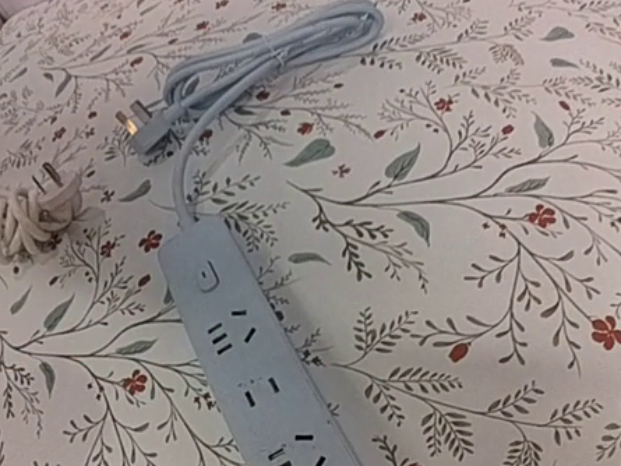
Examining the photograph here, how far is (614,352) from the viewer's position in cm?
19.9

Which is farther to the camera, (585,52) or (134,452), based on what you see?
(585,52)

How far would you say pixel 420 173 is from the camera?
0.927 feet

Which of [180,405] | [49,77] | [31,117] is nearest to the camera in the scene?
[180,405]

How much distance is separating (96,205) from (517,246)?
29.1 cm

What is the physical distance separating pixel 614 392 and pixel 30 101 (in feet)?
1.93

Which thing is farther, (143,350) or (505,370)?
(143,350)

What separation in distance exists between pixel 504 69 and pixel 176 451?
0.33m

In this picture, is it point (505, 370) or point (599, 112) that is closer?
point (505, 370)

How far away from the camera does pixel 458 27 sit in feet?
1.16

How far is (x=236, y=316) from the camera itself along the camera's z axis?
0.23m

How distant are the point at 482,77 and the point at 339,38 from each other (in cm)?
11.6

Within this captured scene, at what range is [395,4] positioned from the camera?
38.8 centimetres

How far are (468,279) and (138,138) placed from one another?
0.24 m

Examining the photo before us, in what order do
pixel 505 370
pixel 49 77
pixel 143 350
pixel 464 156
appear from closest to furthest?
pixel 505 370 < pixel 143 350 < pixel 464 156 < pixel 49 77

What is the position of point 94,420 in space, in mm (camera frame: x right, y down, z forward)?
(-127, 108, 244)

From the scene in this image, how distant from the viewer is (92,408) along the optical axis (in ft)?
0.81

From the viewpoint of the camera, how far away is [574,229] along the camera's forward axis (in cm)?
23.9

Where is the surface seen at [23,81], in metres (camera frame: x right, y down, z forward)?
(-0.358, -0.196, 0.503)

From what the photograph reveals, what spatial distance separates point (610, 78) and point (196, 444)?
36.6 cm

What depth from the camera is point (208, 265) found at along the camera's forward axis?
0.25m

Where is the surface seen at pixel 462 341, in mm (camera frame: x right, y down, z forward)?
(75, 53, 223)

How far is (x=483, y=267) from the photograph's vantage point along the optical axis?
0.24 meters
